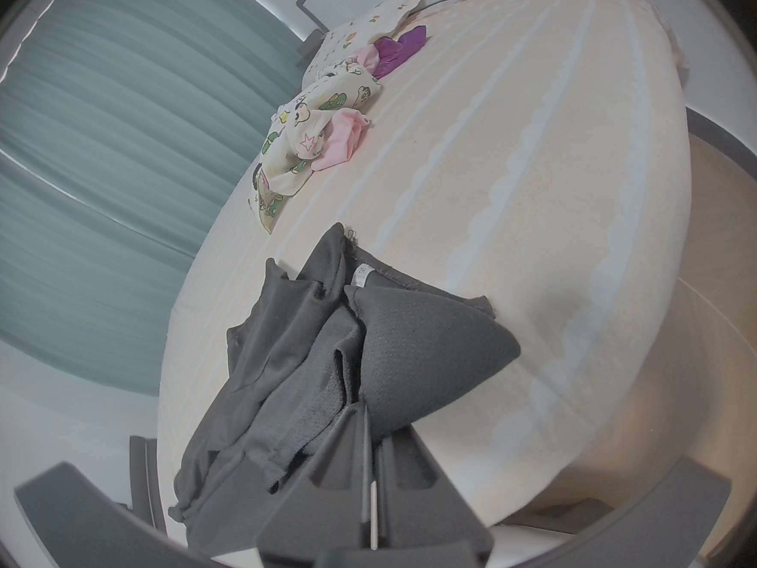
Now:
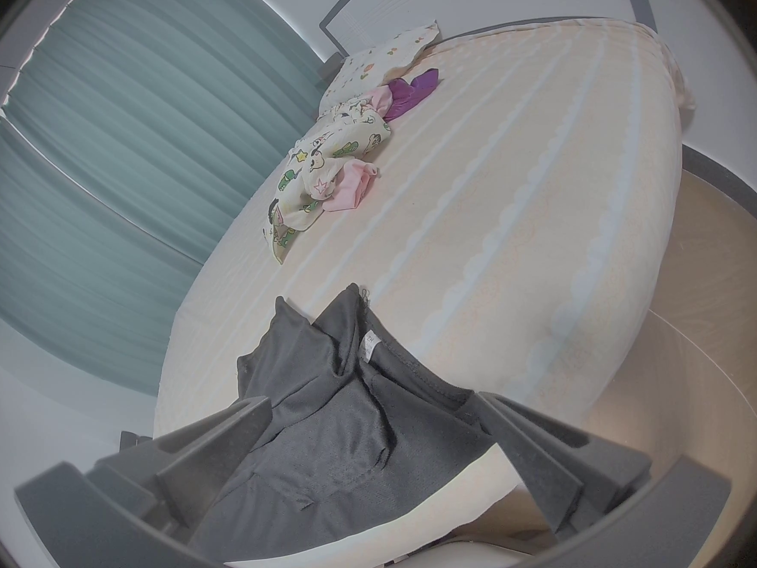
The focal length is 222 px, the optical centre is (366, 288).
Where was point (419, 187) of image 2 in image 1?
[419, 126]
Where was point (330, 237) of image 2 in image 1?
[322, 194]
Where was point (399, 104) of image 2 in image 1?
[387, 62]
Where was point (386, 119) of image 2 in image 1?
[375, 76]
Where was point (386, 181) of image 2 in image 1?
[380, 130]
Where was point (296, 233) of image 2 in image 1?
[285, 199]
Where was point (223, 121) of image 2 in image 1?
[204, 109]
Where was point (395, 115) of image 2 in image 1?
[383, 72]
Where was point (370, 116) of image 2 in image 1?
[358, 68]
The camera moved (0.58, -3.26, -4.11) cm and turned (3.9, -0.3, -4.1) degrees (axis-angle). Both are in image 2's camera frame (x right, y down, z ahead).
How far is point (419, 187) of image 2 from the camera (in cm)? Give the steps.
Same point in image 1: (419, 126)
Lens distortion: too large to triangulate
Depth ≈ 26.1 cm
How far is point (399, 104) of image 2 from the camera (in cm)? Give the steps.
Same point in image 1: (387, 62)
Lens distortion: too large to triangulate
Depth ≈ 41.2 cm
